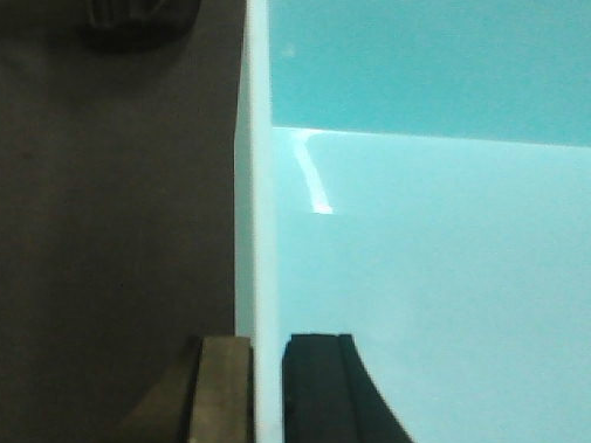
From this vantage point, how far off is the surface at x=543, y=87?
9.1 in.
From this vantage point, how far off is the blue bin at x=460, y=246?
9.0 in.
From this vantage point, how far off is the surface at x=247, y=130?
4.4 in.
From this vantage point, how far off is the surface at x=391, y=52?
8.5 in.
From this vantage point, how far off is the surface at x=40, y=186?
19.1 in.
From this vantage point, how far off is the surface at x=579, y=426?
8.2 in.
